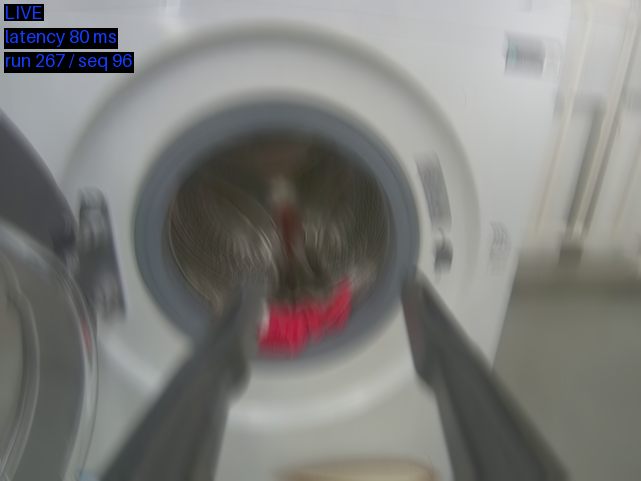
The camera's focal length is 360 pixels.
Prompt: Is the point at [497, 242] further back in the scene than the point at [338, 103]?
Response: yes

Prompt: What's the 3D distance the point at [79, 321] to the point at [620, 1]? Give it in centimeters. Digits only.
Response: 153.4

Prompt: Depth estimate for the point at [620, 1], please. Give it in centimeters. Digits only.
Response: 98.5

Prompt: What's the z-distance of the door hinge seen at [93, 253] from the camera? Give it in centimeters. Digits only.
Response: 37.7

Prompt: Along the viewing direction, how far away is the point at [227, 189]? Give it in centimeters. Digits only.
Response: 71.2

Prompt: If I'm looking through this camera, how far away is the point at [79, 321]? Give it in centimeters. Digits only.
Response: 24.9

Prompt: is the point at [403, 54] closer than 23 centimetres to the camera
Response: no

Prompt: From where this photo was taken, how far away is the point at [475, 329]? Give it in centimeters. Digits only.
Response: 45.6

